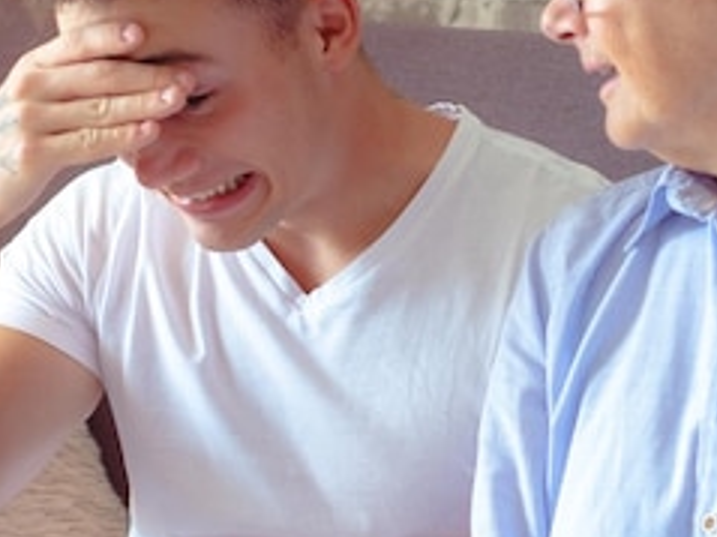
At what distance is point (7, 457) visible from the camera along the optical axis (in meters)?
2.03

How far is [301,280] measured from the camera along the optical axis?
6.57ft

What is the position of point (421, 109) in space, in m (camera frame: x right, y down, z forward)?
(0.05, -0.12, 2.02)

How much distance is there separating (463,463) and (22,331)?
1.23 ft

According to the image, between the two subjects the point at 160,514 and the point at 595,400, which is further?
the point at 160,514

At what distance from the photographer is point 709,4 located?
1629 millimetres

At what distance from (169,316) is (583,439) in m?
0.44

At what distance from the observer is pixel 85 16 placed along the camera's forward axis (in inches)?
74.0

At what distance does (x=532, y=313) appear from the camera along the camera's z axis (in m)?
1.77

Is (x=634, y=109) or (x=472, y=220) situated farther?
(x=472, y=220)

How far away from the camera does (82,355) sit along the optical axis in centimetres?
206

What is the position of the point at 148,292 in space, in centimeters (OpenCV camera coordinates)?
(-16, 2, 203)

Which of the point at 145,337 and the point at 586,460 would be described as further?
the point at 145,337

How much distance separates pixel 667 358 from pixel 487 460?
0.16 meters

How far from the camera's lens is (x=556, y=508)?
1.73 meters

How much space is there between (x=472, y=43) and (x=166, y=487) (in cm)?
68

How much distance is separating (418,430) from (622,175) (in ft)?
1.51

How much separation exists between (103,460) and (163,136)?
83 centimetres

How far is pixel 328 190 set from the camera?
1958mm

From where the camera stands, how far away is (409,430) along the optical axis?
1.92 metres

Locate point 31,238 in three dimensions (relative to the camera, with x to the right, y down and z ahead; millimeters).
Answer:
(-259, -24, 2086)
